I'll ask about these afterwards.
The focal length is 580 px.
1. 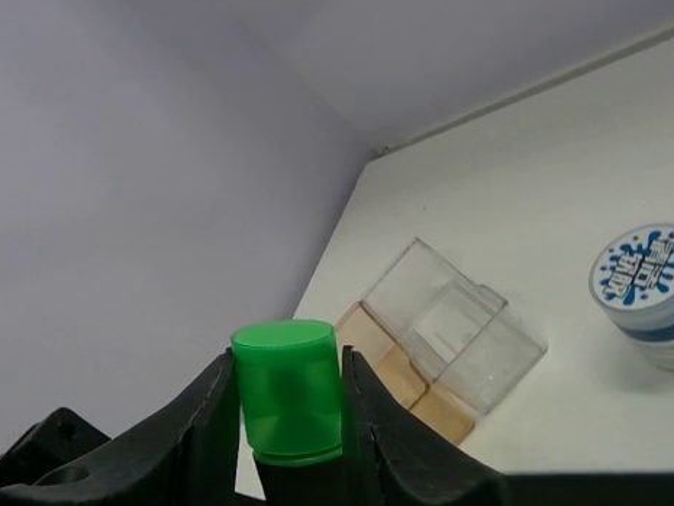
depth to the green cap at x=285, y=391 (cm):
13.8
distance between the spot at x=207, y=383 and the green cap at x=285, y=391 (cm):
2.5
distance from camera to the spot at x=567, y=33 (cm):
64.2
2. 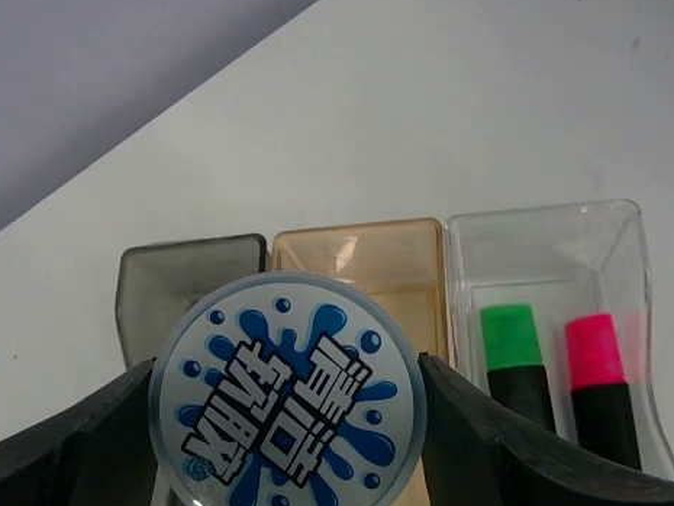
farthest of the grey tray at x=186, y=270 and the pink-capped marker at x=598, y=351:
grey tray
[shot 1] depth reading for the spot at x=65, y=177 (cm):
64.2
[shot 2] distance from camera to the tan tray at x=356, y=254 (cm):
28.5
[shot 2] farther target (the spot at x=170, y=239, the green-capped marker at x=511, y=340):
spot at x=170, y=239
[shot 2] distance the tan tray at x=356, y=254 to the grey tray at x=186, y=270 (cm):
9.1
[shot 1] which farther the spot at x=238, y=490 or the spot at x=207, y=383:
spot at x=238, y=490
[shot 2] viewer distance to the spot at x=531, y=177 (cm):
33.3
